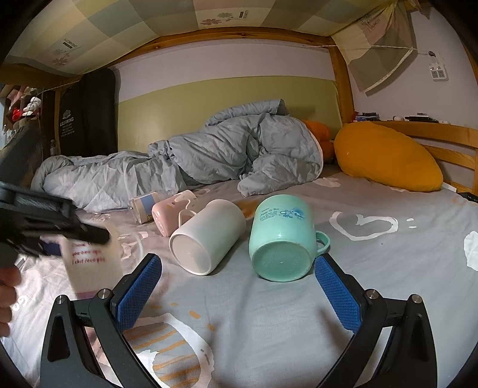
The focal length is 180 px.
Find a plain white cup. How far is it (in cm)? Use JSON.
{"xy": [203, 240], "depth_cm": 22.8}
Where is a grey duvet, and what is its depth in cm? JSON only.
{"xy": [253, 143], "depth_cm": 77.7}
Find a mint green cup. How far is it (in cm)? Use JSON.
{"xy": [284, 249], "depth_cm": 19.2}
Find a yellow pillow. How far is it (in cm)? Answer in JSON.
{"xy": [372, 151], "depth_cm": 50.6}
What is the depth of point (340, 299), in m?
0.071
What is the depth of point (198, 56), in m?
0.826
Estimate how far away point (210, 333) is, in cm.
14.7
